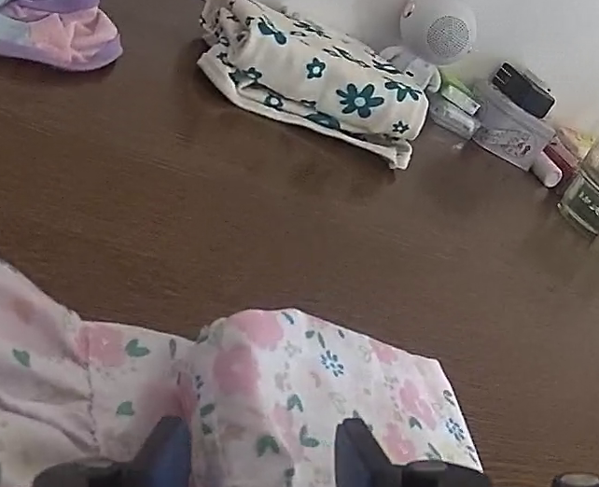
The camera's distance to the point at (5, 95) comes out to 32.2 centimeters.
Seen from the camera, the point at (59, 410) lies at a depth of 16.4 centimeters.
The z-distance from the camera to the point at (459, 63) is 80.9 centimeters.
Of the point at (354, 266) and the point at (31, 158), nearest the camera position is the point at (31, 158).
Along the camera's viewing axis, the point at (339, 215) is 42.1 centimeters out.
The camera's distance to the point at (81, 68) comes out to 38.1 centimeters.
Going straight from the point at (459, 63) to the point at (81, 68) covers 54.7 centimeters.
